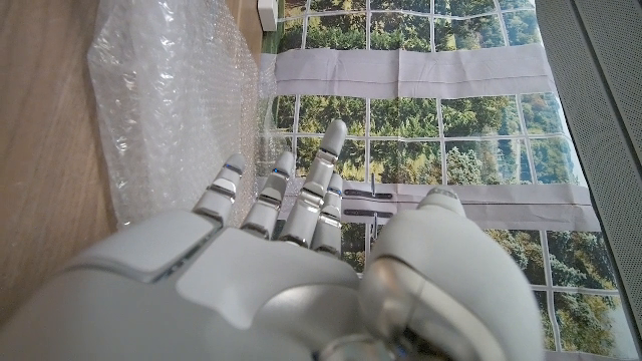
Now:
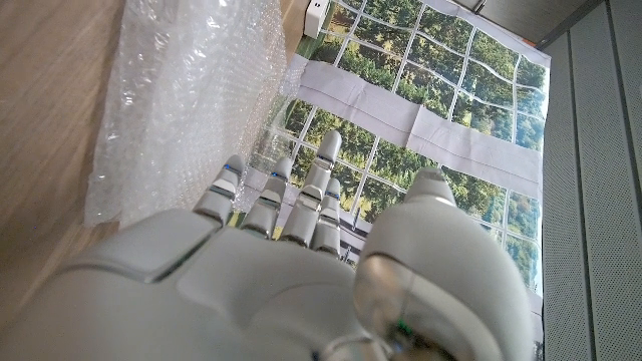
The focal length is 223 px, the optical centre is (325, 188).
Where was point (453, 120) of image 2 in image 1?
[438, 50]
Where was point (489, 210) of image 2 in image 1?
[503, 122]
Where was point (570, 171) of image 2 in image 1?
[580, 51]
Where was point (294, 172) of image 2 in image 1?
[299, 165]
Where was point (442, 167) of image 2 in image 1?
[442, 102]
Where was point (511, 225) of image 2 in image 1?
[530, 128]
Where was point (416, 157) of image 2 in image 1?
[412, 102]
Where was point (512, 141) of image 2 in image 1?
[505, 45]
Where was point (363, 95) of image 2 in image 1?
[340, 65]
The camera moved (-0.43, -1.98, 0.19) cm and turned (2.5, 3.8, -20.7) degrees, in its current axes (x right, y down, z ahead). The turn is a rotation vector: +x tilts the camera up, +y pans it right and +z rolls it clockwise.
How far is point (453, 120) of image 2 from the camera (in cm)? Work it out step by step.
Match in image 1: (438, 50)
Lens distortion: small, but non-square pixels can throw off triangulation
Depth by eye ≈ 69.9 cm
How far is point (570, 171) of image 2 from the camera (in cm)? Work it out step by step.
Match in image 1: (580, 51)
Lens distortion: small, but non-square pixels can throw off triangulation
Depth by eye ≈ 121.5 cm
